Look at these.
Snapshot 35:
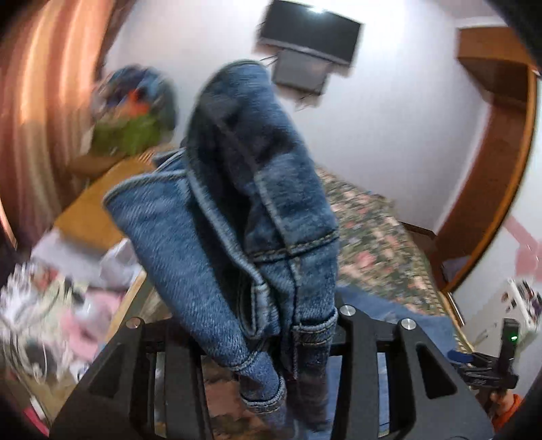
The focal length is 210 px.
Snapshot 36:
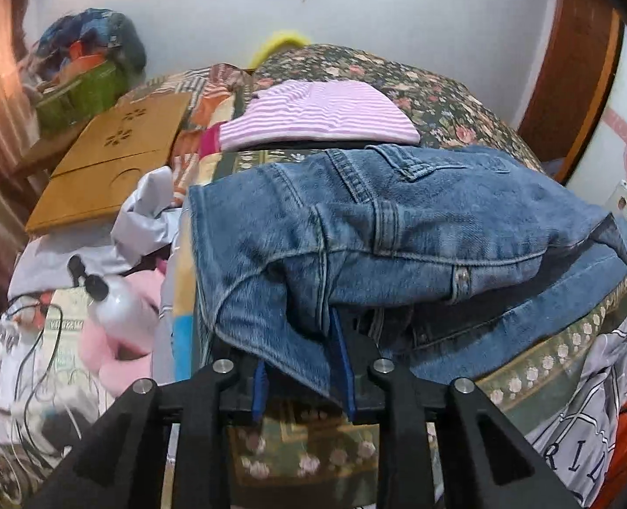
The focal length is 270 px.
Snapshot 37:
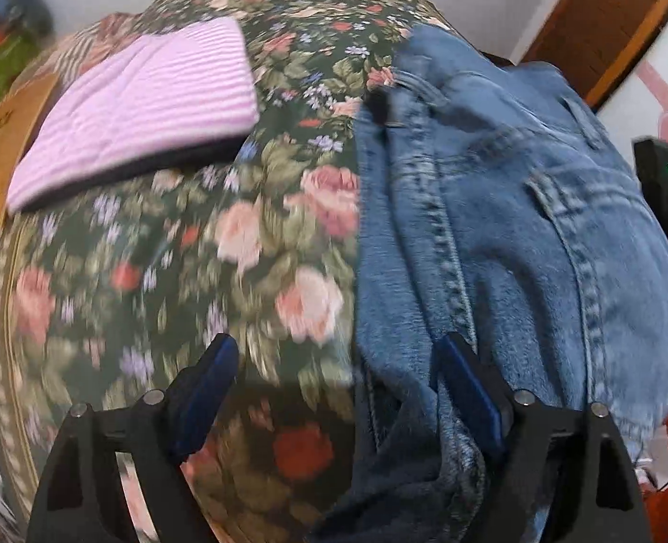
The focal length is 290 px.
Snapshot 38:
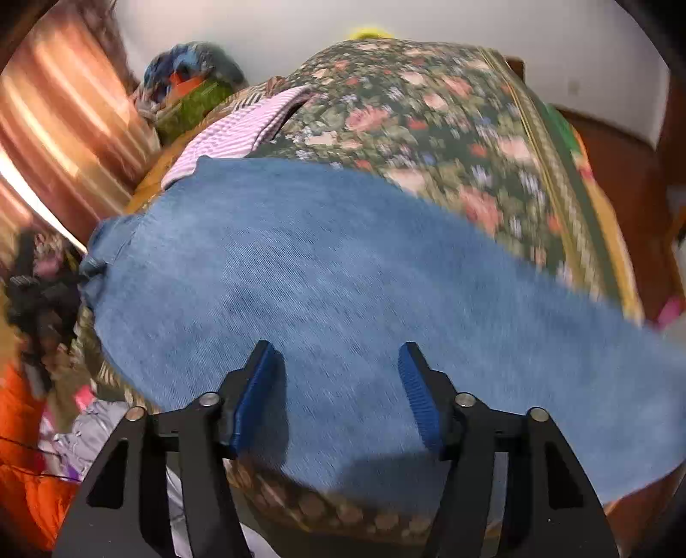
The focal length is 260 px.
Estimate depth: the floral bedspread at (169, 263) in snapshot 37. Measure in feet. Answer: Roughly 0.6 ft.
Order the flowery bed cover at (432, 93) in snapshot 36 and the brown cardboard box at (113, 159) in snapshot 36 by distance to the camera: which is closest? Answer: The brown cardboard box.
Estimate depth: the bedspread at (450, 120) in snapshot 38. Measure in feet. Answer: Roughly 0.9 ft.
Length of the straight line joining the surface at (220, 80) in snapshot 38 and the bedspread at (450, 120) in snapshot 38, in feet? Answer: Roughly 6.0 ft.
